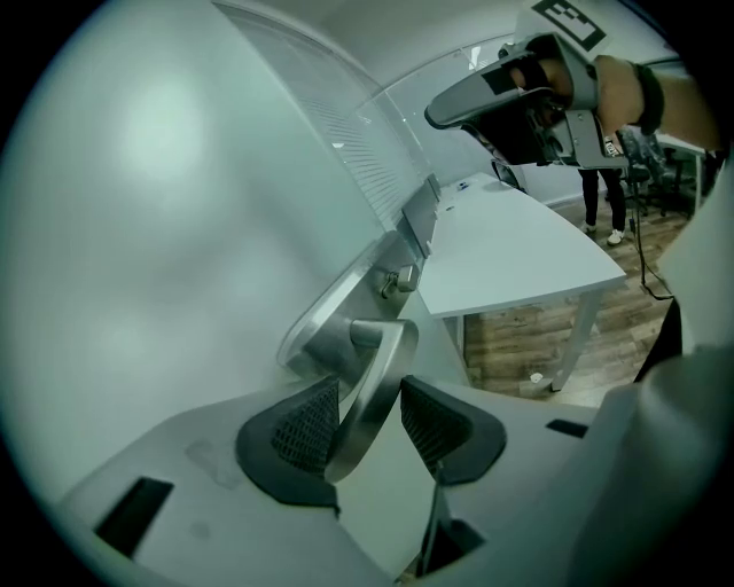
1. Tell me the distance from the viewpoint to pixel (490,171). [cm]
~167 cm
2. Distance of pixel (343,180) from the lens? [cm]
~43 cm
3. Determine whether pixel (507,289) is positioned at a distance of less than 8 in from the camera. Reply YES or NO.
NO
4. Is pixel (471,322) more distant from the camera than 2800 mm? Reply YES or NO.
NO
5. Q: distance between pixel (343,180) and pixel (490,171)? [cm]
~238 cm
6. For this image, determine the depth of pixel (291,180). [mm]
~292 mm
